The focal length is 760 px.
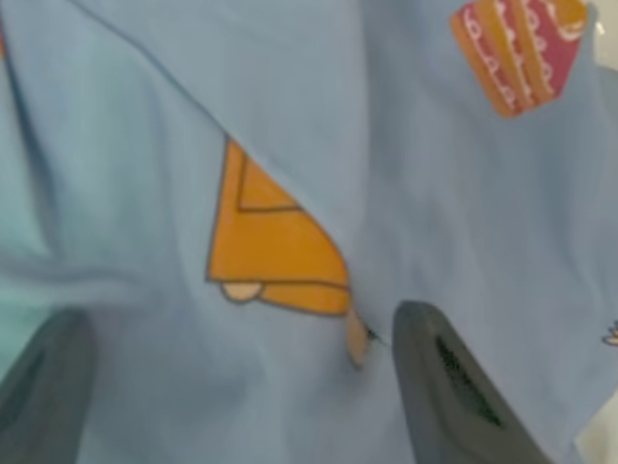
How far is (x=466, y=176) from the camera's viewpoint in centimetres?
11.0

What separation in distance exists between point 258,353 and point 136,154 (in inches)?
1.05

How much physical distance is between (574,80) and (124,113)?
2.58 inches

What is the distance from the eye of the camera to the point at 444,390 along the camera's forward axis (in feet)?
0.28

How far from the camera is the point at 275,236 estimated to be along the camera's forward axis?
8.7 cm

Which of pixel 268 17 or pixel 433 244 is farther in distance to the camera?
pixel 433 244

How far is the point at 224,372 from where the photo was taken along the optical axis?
0.09m

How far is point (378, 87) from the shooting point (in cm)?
10.3

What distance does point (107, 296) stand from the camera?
3.53 inches

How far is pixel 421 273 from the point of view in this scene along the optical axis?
0.347 feet

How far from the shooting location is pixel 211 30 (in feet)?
0.28

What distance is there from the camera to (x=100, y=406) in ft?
0.29

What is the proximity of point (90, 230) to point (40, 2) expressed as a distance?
0.090ft

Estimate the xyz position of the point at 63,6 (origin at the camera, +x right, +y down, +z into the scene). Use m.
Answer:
(-0.028, -0.026, 0.084)

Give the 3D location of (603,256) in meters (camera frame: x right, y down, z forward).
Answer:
(0.046, 0.004, 0.123)

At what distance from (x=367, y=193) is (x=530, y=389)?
0.05 meters

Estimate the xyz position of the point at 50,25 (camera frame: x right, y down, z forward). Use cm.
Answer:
(-3.0, -2.4, 8.5)

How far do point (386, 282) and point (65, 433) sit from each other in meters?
0.05
